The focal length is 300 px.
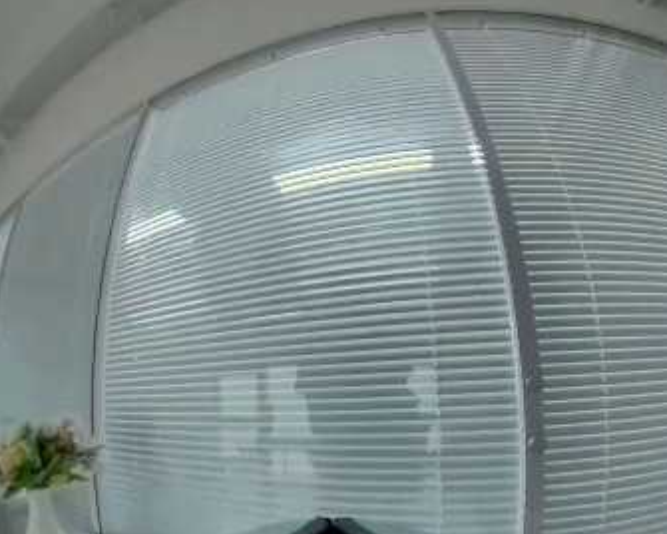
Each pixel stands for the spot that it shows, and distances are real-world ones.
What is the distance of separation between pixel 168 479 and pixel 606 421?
35.99 inches

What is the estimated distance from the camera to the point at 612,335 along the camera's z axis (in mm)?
419

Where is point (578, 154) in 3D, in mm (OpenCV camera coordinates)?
(524, -286, 577)

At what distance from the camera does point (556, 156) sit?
588mm

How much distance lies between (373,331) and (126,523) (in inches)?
31.33

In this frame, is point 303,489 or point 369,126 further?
point 369,126

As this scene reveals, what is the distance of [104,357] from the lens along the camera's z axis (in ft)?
2.30

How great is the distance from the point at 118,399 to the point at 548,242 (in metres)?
1.05

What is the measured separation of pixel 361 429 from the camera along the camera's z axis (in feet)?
1.55

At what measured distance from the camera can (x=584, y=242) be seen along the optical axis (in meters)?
0.50

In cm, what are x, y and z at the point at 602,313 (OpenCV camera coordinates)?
(48.9, 5.0, 44.0)

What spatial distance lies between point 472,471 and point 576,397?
0.743ft

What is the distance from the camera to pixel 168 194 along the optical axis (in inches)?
33.38

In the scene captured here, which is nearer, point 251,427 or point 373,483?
point 373,483

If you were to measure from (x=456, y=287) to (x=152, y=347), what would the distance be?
0.70 metres

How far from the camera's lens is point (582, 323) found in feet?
1.46

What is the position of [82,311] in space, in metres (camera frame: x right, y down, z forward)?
(-0.771, 0.085, 0.786)

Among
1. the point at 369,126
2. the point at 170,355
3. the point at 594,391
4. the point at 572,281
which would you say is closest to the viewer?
the point at 594,391

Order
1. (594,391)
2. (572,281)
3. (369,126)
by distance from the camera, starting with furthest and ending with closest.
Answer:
1. (369,126)
2. (572,281)
3. (594,391)

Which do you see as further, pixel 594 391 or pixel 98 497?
pixel 98 497

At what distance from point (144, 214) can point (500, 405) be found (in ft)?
3.35

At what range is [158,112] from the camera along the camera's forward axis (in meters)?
1.06

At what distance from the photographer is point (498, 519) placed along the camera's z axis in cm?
34.4
